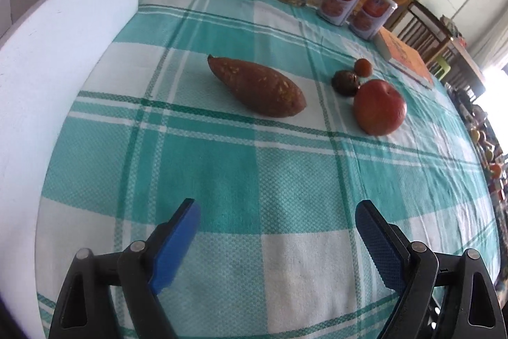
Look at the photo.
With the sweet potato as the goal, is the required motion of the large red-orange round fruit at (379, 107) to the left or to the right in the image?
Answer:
left
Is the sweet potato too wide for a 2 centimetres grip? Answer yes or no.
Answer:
yes
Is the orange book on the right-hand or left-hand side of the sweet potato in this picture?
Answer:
right
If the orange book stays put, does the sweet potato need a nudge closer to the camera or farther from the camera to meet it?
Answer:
farther
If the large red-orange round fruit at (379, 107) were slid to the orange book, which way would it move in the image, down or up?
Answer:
up
